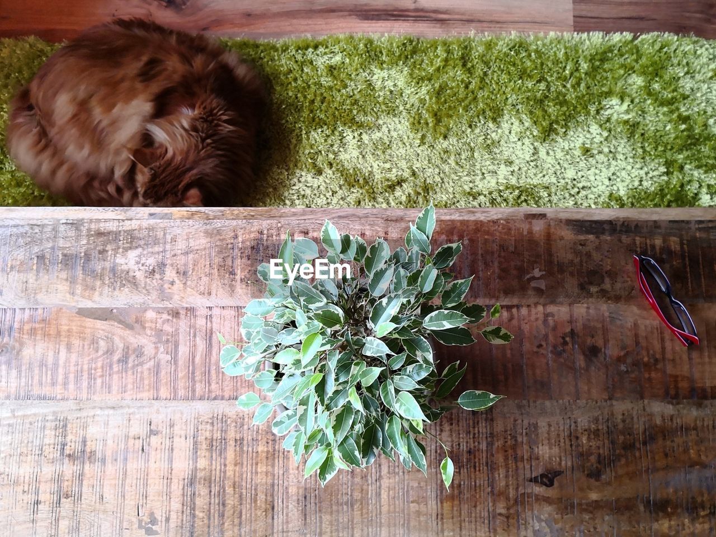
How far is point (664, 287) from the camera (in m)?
0.902
